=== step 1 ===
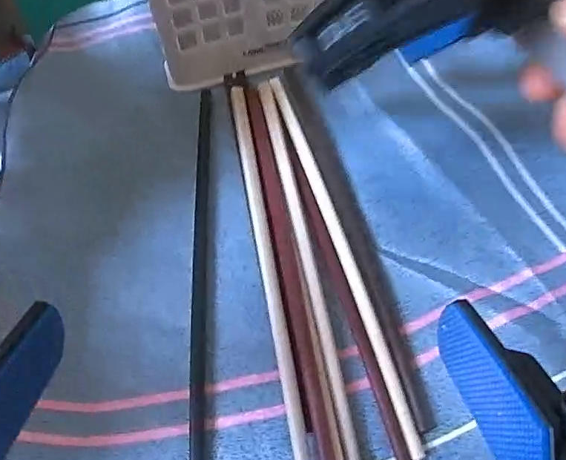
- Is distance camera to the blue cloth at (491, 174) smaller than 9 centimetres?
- no
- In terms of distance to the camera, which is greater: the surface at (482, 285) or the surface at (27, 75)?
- the surface at (27, 75)
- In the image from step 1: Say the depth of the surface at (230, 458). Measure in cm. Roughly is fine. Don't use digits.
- thirteen centimetres
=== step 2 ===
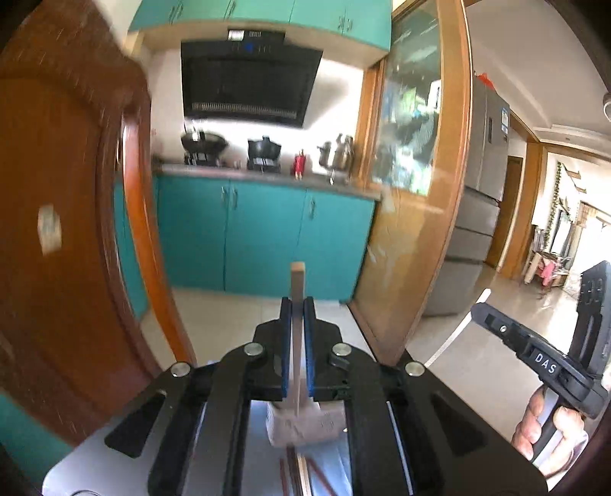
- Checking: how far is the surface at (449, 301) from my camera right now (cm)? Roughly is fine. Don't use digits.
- one hundred forty-seven centimetres
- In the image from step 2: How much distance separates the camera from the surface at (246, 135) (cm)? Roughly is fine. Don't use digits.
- one hundred forty-nine centimetres
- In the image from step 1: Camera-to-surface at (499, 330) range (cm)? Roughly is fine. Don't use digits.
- fifteen centimetres
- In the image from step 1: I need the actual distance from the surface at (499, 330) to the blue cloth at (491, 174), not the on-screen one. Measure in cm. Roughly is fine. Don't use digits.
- eight centimetres
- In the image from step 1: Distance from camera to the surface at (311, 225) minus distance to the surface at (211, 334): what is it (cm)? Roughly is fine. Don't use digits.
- three centimetres
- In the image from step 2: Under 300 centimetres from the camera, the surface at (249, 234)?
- yes
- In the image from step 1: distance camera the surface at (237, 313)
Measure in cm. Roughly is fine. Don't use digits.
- seventeen centimetres
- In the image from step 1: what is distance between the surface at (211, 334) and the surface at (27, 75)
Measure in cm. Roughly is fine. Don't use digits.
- twenty-eight centimetres
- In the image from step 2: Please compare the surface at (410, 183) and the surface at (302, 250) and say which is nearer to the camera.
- the surface at (410, 183)
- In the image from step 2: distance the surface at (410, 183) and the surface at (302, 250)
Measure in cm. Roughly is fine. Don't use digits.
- seventy-one centimetres
